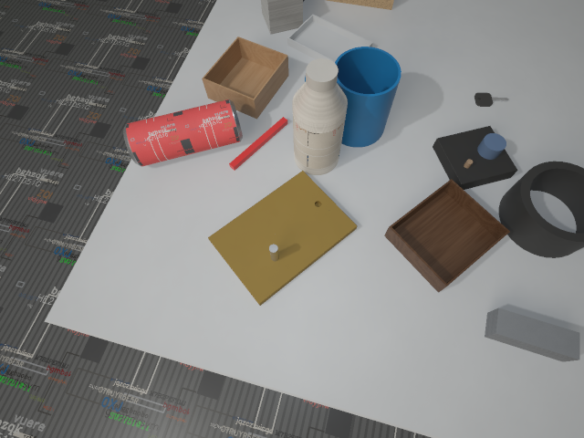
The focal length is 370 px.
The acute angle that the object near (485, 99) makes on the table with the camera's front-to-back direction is 85 deg.
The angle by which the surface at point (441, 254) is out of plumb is 90 deg.
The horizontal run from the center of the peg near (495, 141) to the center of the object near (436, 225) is 12.6 cm.
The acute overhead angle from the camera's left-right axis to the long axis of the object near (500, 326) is 19 deg.
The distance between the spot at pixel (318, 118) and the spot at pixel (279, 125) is 12.5 cm.
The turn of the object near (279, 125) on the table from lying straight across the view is 47 deg.
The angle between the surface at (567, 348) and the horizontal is 0 deg.
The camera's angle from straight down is 25 deg.
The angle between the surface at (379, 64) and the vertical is 0 deg.
